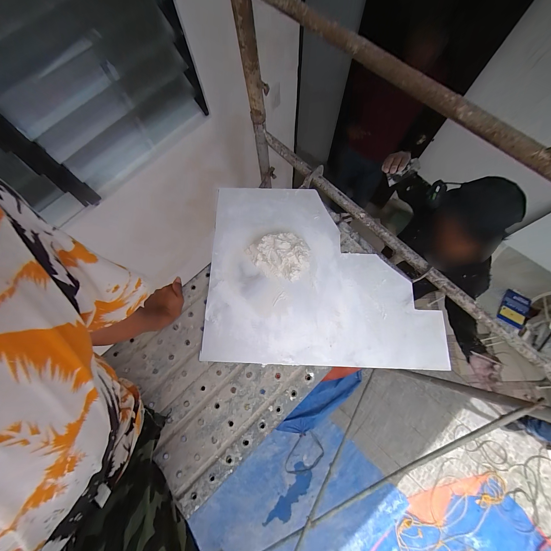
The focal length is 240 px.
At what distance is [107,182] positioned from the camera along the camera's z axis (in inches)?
41.17

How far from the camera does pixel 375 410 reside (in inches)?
91.07

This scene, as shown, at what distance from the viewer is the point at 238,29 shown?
0.489m

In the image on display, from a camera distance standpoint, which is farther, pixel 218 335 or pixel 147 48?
pixel 147 48

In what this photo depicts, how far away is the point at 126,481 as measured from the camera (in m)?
0.329

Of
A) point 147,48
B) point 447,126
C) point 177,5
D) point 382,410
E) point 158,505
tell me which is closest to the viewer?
point 158,505

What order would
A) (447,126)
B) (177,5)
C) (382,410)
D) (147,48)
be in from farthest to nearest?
1. (382,410)
2. (447,126)
3. (147,48)
4. (177,5)

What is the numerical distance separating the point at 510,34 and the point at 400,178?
161.4cm

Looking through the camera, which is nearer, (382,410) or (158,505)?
(158,505)

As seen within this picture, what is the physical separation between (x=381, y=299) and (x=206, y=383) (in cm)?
48.9

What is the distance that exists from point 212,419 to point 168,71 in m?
1.179

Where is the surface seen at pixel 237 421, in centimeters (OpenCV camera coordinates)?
(-9.0, 34.3, 55.7)

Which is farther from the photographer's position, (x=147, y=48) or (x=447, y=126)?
(x=447, y=126)

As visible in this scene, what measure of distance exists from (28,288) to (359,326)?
59.4 centimetres

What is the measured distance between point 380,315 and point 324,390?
191.3cm

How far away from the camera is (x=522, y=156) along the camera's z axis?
322 millimetres

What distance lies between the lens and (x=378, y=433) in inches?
88.98

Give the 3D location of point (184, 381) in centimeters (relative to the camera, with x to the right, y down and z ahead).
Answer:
(-22.5, 26.0, 58.5)

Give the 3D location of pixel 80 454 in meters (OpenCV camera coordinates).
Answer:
(-0.157, 0.144, 0.191)

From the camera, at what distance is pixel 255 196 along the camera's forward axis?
2.274 ft

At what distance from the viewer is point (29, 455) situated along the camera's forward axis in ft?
0.480

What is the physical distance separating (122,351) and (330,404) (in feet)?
7.137

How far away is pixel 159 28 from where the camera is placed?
747mm
